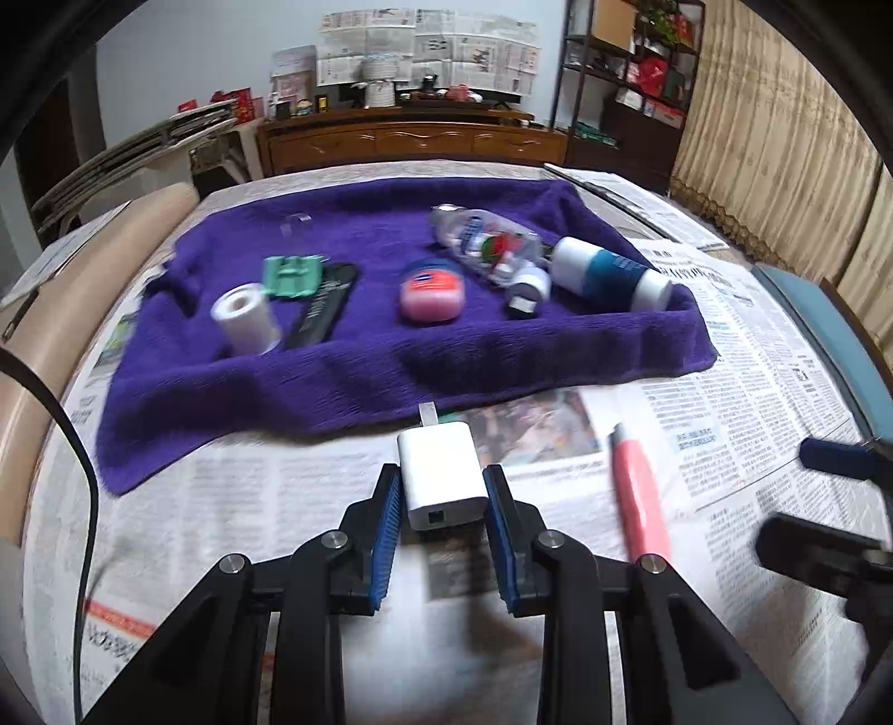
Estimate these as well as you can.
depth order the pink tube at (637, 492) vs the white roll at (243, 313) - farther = white roll
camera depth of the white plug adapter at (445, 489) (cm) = 10
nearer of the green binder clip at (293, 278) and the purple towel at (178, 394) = purple towel
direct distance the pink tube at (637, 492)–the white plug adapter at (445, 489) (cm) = 8
